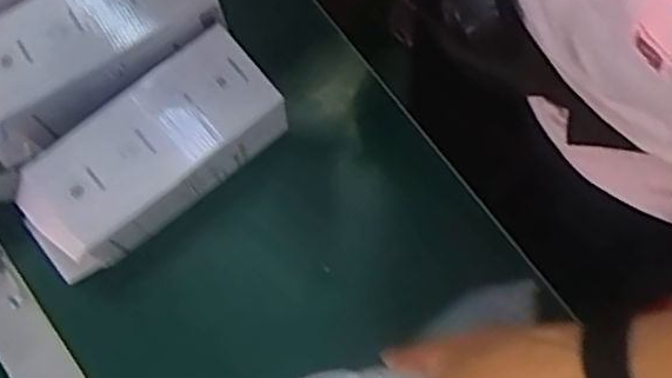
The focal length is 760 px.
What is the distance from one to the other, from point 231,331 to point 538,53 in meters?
0.356

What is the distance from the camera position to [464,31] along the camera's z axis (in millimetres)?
397

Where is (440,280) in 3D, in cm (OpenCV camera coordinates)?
(9.0, 7.9, 65.3)

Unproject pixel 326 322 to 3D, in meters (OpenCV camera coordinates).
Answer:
(-0.008, 0.112, 0.645)

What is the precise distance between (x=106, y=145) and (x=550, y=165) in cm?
35.3

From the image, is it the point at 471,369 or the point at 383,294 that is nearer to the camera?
the point at 471,369

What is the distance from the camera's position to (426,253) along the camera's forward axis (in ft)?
2.124

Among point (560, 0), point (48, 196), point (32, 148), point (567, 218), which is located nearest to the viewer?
point (560, 0)

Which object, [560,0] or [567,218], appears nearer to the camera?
[560,0]

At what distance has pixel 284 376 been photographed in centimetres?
64.4

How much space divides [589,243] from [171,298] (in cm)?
33.2

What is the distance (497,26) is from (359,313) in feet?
1.090

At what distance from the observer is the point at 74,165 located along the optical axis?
494 mm

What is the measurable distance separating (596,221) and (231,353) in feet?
1.030

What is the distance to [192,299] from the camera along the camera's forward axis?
1.987 feet

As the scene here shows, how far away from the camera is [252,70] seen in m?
0.515

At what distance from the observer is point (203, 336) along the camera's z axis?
617 mm

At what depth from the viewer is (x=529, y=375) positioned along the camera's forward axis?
399 millimetres

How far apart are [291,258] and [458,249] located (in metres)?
0.144

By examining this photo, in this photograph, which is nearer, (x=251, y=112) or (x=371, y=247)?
(x=251, y=112)

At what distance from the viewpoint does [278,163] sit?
593 millimetres

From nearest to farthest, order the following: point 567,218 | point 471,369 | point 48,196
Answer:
point 471,369, point 48,196, point 567,218

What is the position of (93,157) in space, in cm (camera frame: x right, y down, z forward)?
(-15.8, -2.1, 49.8)
